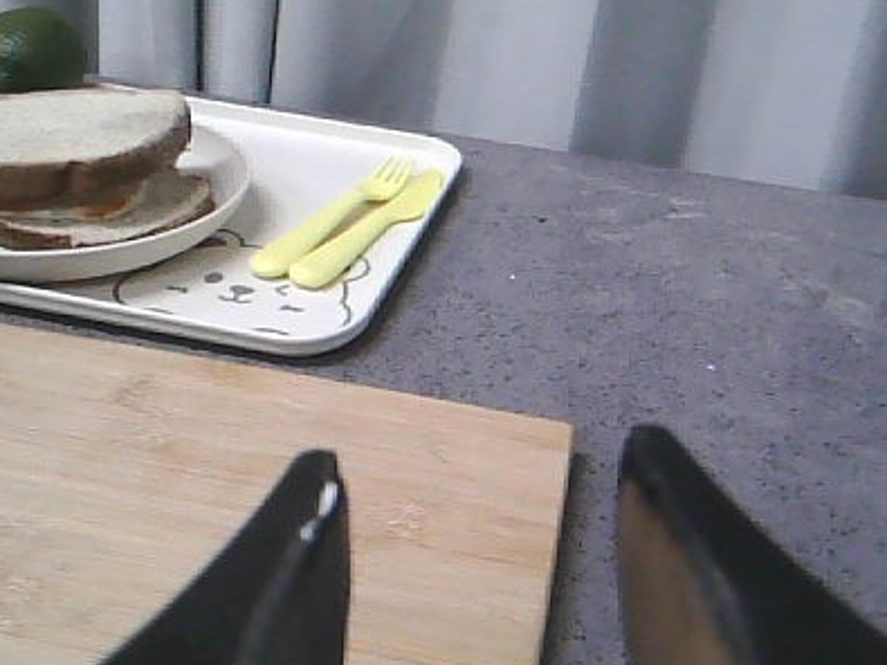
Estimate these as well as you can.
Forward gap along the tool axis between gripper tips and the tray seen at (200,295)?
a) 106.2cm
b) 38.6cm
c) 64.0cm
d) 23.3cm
b

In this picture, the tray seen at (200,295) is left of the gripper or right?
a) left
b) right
a

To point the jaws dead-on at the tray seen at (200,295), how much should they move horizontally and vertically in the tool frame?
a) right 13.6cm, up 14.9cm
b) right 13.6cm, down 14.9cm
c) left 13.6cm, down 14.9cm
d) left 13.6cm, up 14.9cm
c

